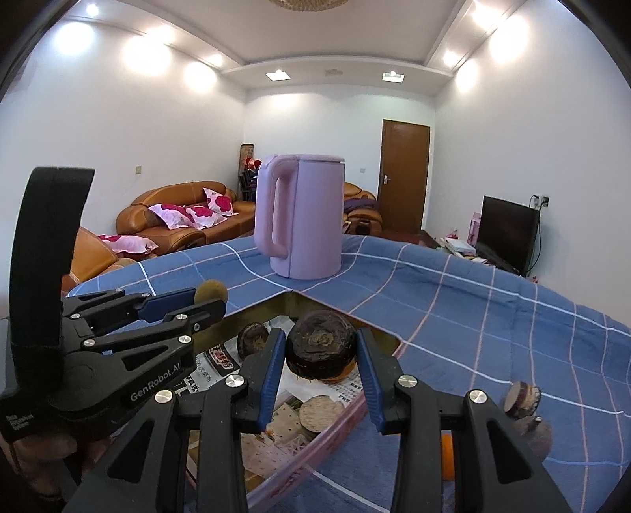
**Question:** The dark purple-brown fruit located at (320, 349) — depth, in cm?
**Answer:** 10.9 centimeters.

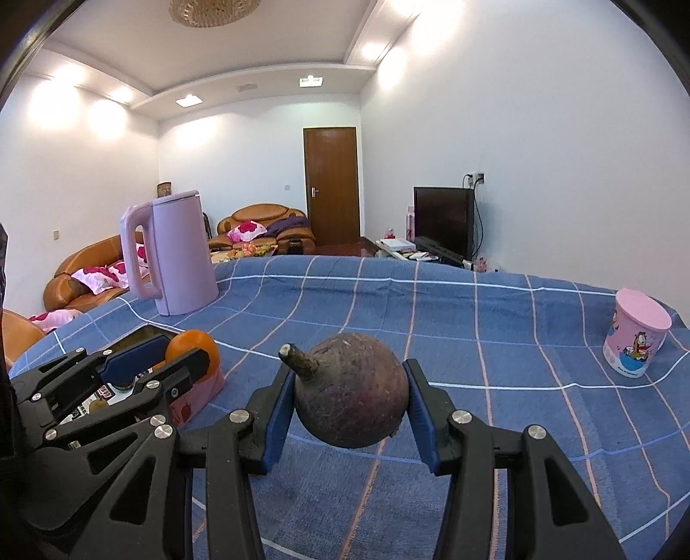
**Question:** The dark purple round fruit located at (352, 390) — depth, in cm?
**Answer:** 8.5 centimeters.

